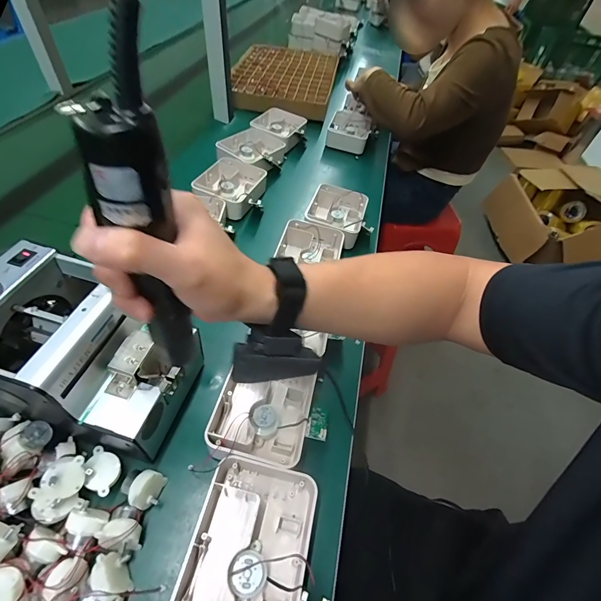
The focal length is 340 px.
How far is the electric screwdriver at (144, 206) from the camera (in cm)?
22.0
